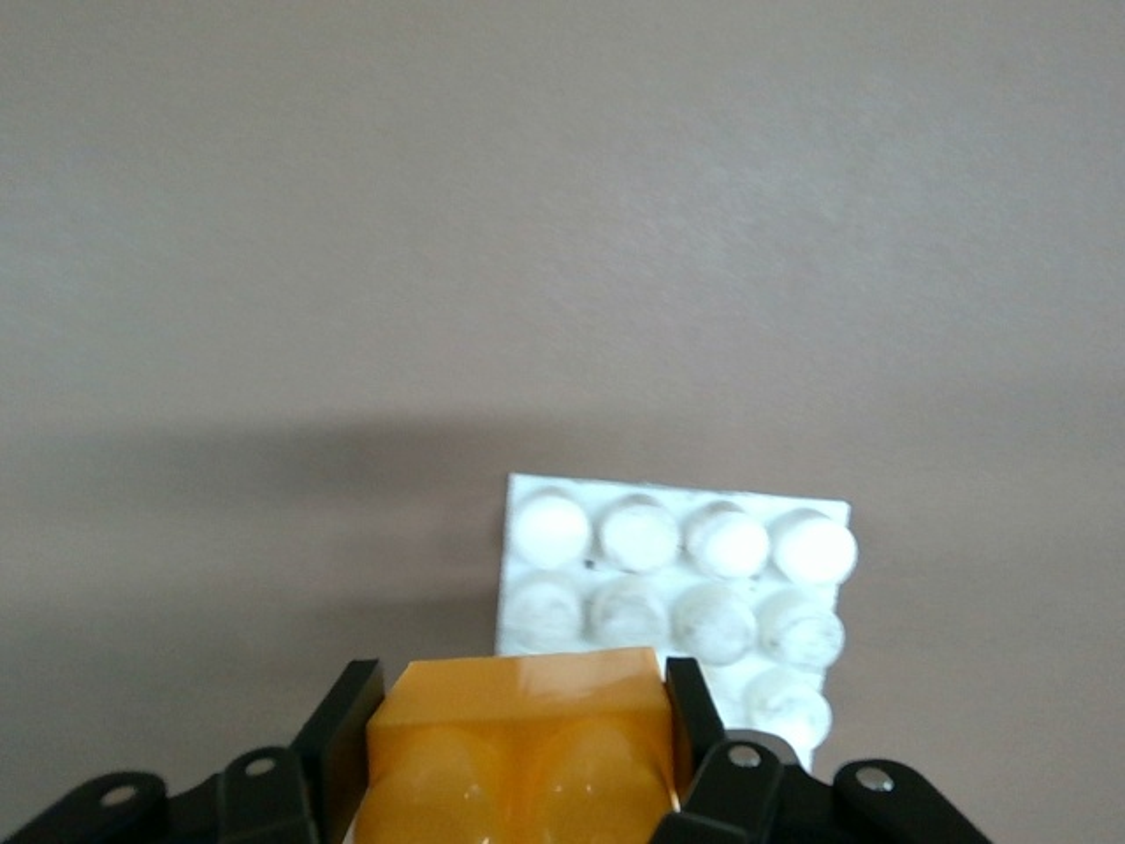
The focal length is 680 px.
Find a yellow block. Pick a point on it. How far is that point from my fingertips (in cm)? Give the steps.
Where the fingertips would meet: pixel (525, 687), depth ≈ 16.4 cm
Yellow block: pixel (494, 748), depth ≈ 13.2 cm
Ahead = object depth - fingertip depth = 13.2 - 16.4 = -3.2 cm
Right of the fingertips ≈ -0.4 cm
Down from the fingertips ≈ 0.0 cm
Distance = √(ahead² + right² + down²) = √((-3.2)² + (-0.4)² + 0.0²) = 3.2 cm
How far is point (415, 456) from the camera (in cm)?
25.2
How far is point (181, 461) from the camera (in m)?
0.249
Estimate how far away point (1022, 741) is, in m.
0.275
